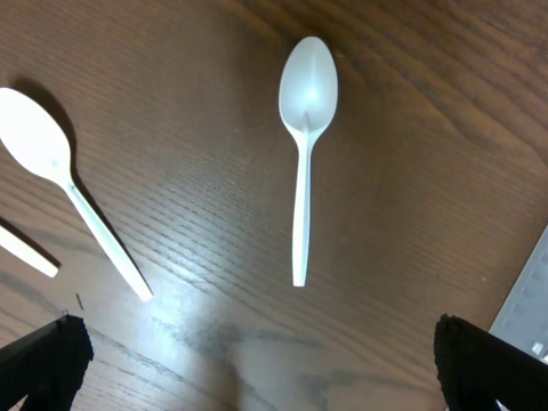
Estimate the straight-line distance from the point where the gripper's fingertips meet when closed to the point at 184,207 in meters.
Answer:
0.177

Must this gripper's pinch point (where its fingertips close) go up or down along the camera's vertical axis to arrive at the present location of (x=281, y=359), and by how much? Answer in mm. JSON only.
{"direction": "down", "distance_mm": 85}

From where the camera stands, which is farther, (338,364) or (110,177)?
(338,364)

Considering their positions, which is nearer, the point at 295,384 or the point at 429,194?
the point at 429,194

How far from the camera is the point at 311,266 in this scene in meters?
0.273

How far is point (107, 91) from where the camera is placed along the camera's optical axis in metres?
0.241

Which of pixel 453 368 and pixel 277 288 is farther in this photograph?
pixel 277 288

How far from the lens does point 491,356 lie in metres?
0.075

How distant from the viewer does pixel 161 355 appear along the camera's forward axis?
0.280 meters

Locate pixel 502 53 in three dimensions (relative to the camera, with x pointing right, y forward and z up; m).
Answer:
(0.153, 0.253, 0.102)

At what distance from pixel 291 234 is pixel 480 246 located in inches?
5.51

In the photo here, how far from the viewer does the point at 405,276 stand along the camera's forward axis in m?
0.280

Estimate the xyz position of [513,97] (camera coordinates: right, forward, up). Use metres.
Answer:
(0.163, 0.259, 0.074)

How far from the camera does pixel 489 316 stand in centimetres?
29.0

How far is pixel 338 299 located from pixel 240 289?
0.242 ft

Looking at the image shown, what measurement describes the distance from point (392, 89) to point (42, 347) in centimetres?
24.3

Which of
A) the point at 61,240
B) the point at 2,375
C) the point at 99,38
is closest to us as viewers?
the point at 2,375

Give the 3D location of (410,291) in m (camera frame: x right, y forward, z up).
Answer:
(0.102, 0.282, -0.065)

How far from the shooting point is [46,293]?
0.868ft

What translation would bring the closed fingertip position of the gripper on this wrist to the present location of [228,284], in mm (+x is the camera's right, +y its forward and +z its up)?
(-28, 177, -25)

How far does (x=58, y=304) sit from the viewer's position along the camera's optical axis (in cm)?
26.7

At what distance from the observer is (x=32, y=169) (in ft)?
0.787

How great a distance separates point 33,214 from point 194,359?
0.522 feet

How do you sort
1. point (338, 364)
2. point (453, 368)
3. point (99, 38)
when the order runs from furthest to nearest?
point (338, 364), point (99, 38), point (453, 368)

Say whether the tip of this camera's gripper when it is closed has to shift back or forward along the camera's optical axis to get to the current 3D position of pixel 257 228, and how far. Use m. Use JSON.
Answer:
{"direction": "forward", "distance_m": 0.170}

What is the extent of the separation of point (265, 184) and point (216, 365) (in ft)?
0.481

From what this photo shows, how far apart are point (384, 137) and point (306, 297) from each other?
0.128 m
